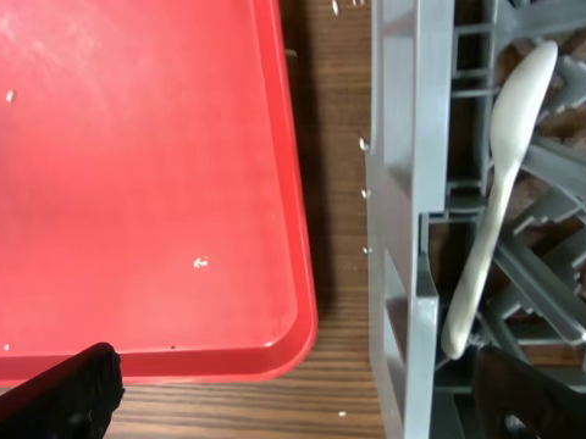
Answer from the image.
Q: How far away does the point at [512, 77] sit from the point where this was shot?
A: The point at [512, 77] sits about 16.1 centimetres away.
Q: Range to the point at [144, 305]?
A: Estimated at 26.2 centimetres.
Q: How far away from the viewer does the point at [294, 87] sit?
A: 20.5 centimetres, roughly.
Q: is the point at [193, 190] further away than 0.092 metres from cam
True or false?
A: true
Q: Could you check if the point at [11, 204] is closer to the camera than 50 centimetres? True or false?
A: true
